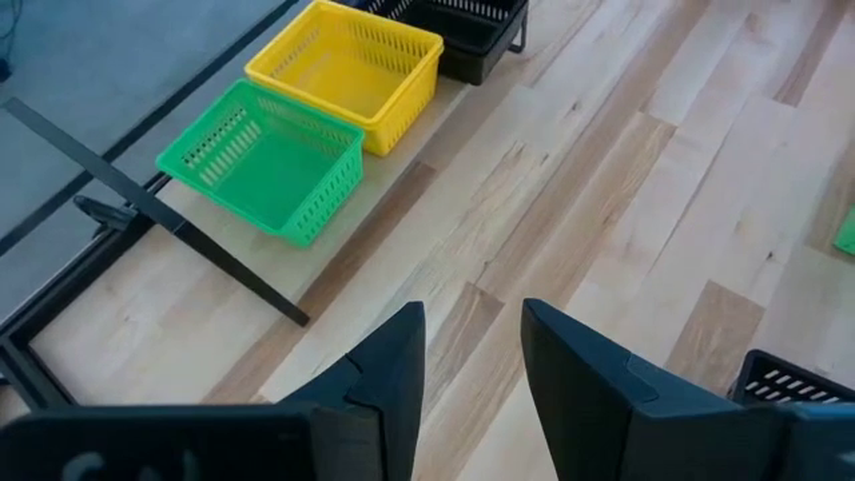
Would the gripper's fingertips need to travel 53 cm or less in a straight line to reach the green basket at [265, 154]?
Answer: yes
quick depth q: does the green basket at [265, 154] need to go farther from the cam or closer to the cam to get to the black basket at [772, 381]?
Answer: closer
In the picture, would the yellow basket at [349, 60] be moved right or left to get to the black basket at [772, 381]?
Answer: right
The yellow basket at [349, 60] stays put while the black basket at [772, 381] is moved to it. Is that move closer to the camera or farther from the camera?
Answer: farther
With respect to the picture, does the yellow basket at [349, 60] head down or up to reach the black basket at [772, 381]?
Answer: down
